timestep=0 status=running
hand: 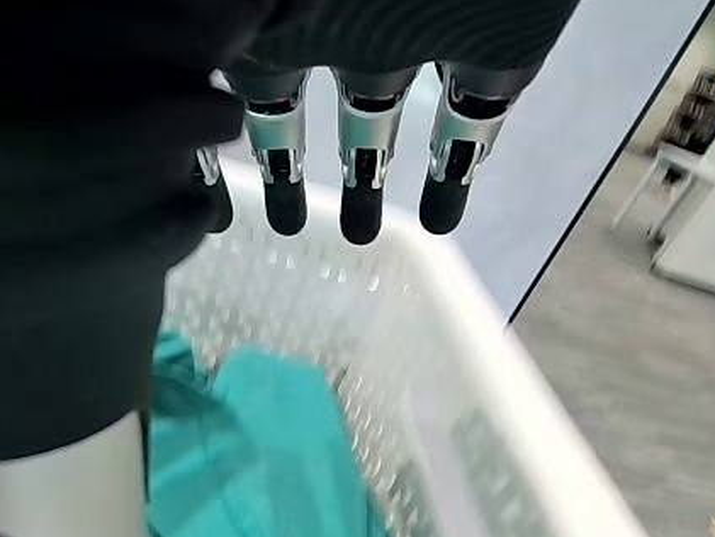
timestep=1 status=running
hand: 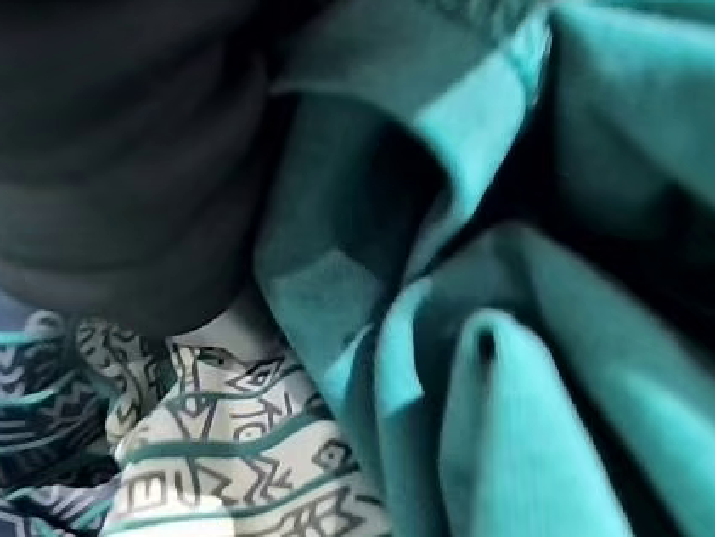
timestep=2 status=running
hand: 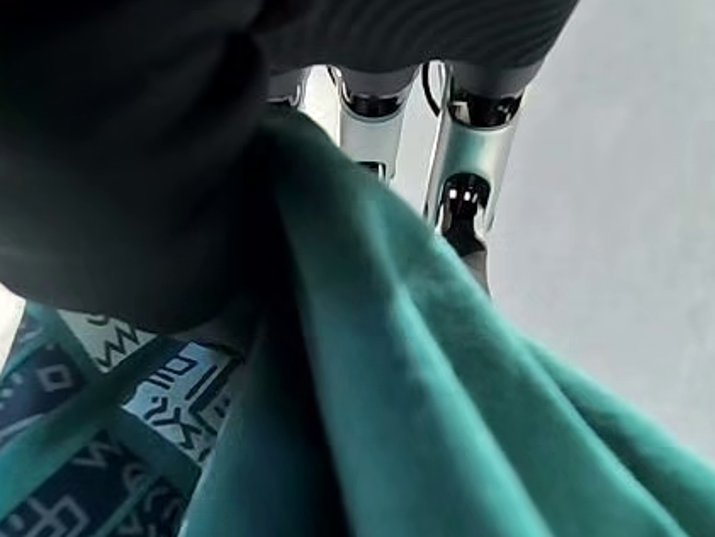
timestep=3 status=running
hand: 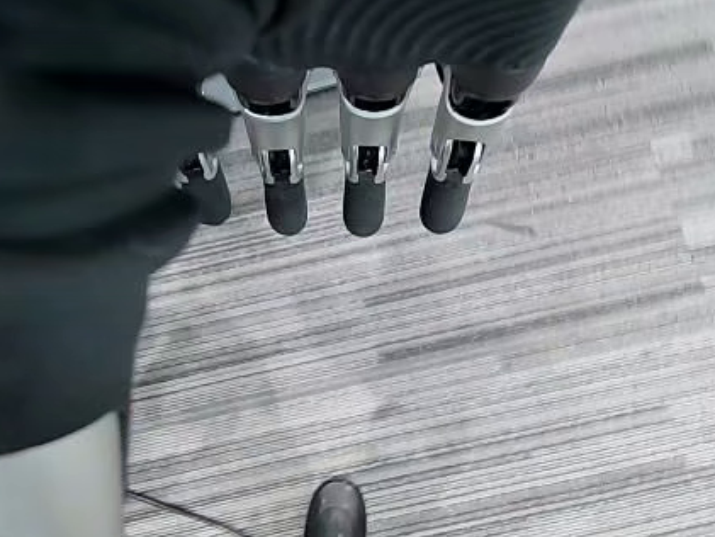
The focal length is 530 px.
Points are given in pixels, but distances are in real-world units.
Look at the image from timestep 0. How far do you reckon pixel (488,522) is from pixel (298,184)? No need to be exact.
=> 5 inches
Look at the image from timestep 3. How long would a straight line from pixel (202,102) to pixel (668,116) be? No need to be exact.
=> 30 inches
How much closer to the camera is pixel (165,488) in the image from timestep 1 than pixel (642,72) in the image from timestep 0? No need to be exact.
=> 18 inches
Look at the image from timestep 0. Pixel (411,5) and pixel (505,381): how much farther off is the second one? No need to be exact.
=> 5 inches
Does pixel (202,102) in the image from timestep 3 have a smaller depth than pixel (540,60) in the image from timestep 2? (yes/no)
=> Yes
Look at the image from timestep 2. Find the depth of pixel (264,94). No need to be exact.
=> 3 inches
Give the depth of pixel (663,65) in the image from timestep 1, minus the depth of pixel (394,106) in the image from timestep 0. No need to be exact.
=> -3 inches
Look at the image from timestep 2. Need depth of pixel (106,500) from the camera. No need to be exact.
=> 3 inches
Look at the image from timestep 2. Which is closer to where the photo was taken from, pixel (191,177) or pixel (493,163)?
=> Pixel (191,177)
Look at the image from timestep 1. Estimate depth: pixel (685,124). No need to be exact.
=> 3 inches
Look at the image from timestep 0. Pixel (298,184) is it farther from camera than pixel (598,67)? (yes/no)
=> No
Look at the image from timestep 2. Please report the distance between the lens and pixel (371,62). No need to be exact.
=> 3 inches
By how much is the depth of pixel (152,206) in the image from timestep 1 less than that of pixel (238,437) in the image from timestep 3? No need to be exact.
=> 21 inches
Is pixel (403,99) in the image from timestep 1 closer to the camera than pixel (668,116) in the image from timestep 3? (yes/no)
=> Yes
